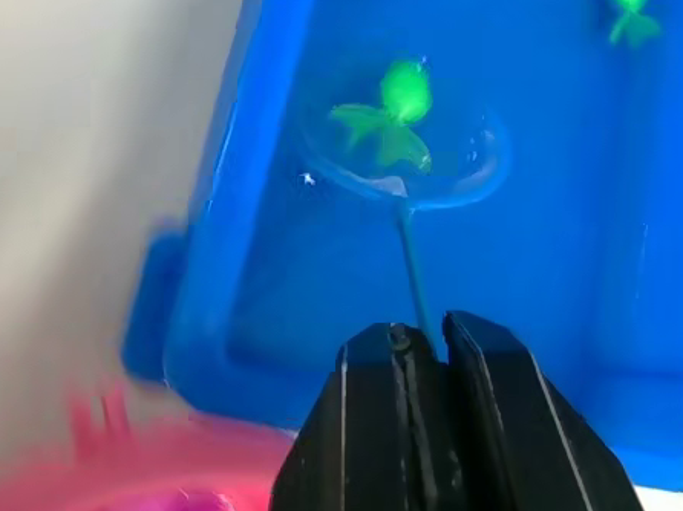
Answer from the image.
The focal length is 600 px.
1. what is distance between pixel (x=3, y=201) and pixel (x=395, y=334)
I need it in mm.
145 millimeters
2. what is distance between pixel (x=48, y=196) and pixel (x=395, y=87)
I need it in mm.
108 millimeters
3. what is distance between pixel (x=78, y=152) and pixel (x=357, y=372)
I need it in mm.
149 millimeters
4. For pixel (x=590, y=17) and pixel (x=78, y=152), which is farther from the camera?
pixel (x=590, y=17)
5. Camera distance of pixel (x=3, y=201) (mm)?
179 millimeters
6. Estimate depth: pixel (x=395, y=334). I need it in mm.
81 millimeters
